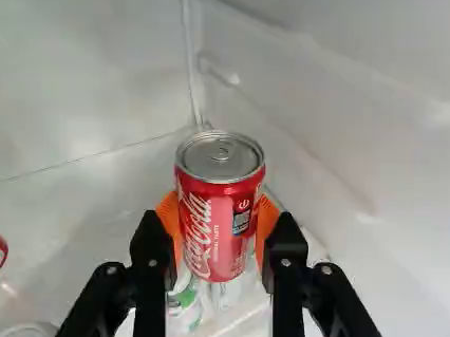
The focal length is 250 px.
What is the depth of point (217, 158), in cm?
14.6
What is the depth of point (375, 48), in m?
0.14
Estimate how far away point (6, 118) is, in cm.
27.2
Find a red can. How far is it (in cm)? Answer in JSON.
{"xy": [219, 164], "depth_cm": 14.3}
